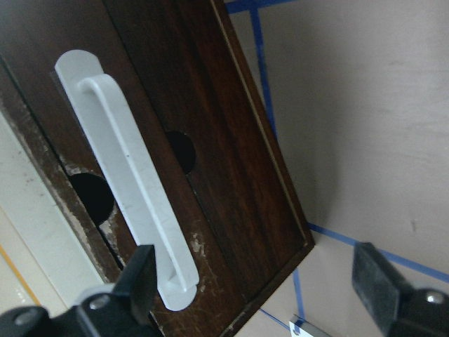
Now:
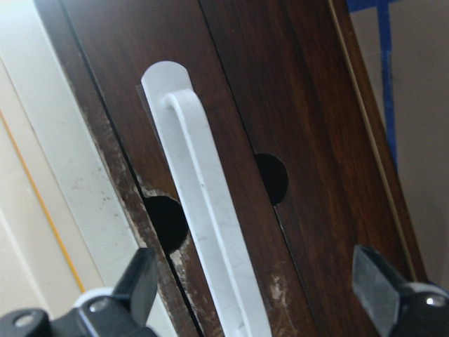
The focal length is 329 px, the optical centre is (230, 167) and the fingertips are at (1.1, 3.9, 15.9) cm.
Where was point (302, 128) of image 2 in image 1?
[202, 109]
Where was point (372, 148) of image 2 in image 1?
[257, 123]
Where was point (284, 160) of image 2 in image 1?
[190, 135]
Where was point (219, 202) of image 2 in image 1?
[143, 169]
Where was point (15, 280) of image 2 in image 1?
out of view
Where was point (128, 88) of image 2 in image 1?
[41, 74]
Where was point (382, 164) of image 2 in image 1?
[265, 135]
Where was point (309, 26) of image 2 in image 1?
[198, 23]
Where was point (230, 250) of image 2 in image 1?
[158, 208]
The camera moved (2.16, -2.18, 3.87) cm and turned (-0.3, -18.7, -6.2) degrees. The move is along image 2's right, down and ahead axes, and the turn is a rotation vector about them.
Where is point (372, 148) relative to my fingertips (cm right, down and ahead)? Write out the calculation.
Match in image 1: (257, 123)
Lens distortion: small
With the camera's turn undone = (257, 123) rotated by (0.3, 18.7, 6.2) degrees = (378, 127)
Disparity in y = 127 - 148 = -21 px
Pixels from centre = 127 - 167 = -40 px
Depth = (focal length × move down - pixels from centre × move ahead) / disparity = (329 × (-2.18) - (-40) × 3.87) / (-21) = (-717.22 - (-154.8)) / (-21) = -562.42 / (-21) = 26.8 cm
Right of the camera = (x - centre x) × depth / focal length = (372 - 230) × 26.8 / 329 = 11.6 cm
Down from the camera = (y - centre y) × depth / focal length = (148 - 167) × 26.8 / 329 = -1.5 cm
Offset = (right, down, depth) - fingertips = (11.6, -1.5, 26.8) - (1.1, 3.9, 15.9) = (10.5, -5.4, 10.9) cm
Would closing now pinch that exact spot? no
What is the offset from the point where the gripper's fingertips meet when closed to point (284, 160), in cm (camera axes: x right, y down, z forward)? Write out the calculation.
Match in image 1: (190, 135)
Lens distortion: small
With the camera's turn undone = (190, 135) rotated by (0.3, 18.7, 6.2) degrees = (302, 134)
Disparity in y = 134 - 160 = -26 px
Pixels from centre = 134 - 167 = -33 px
Depth = (focal length × move down - pixels from centre × move ahead) / disparity = (329 × (-2.18) - (-33) × 3.87) / (-26) = (-717.22 - (-127.71)) / (-26) = -589.51 / (-26) = 22.7 cm
Right of the camera = (x - centre x) × depth / focal length = (284 - 230) × 22.7 / 329 = 3.7 cm
Down from the camera = (y - centre y) × depth / focal length = (160 - 167) × 22.7 / 329 = -0.5 cm
Offset = (right, down, depth) - fingertips = (3.7, -0.5, 22.7) - (1.1, 3.9, 15.9) = (2.6, -4.4, 6.8) cm
Would closing now pinch that exact spot? no
